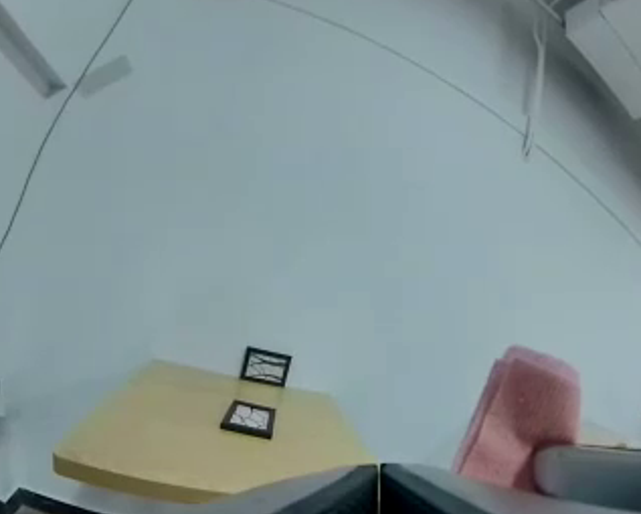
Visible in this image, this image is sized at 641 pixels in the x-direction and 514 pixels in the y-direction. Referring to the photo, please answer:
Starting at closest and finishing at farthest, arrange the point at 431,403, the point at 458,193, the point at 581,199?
the point at 431,403
the point at 458,193
the point at 581,199

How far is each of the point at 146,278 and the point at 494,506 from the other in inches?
40.88

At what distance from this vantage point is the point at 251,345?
37.46 inches

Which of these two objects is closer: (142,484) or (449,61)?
(142,484)

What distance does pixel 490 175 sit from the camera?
1214 millimetres

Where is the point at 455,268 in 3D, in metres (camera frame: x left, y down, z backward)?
(-0.532, 0.034, -1.130)

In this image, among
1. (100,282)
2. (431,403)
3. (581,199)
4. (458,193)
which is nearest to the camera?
(100,282)

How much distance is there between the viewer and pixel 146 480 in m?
0.343

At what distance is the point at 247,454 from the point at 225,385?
0.367m

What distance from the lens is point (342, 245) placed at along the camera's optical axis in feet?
3.431

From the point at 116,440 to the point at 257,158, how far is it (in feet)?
2.857

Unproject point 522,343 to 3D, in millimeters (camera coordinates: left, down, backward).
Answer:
(-931, 378, -1176)

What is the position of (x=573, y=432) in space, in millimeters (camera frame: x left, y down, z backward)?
(-126, 85, -105)

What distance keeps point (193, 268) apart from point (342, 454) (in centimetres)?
69.6

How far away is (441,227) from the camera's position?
113.3 centimetres

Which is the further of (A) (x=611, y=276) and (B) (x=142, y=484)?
(A) (x=611, y=276)

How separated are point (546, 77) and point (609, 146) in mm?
692

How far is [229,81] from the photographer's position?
3.368 feet

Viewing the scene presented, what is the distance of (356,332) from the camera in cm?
102.3

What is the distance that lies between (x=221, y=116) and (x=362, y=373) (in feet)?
3.300

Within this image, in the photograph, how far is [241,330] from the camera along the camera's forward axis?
0.951m

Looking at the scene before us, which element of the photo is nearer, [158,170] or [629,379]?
[158,170]

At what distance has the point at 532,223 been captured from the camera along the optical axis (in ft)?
4.091
